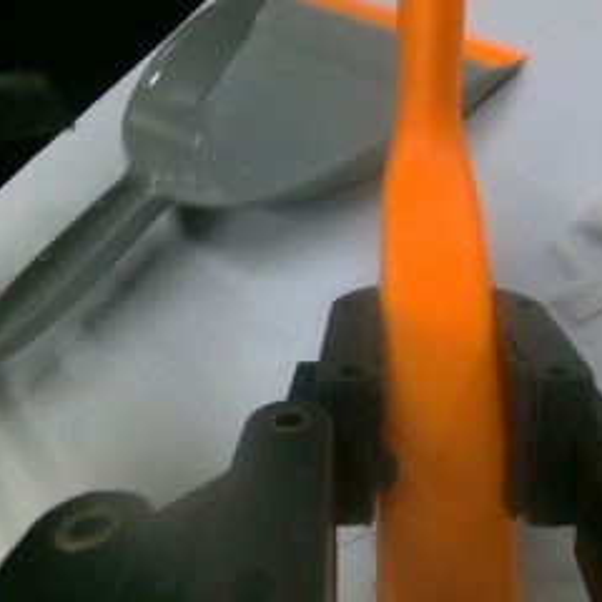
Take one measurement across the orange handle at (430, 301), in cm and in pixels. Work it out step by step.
Physical size ≈ 1.8 cm
Opposite edges: (382, 301), (490, 301)
Size in pixels = 490 - 382 = 108 px
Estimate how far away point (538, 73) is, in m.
0.232
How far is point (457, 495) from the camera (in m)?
0.080
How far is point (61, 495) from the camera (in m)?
0.225
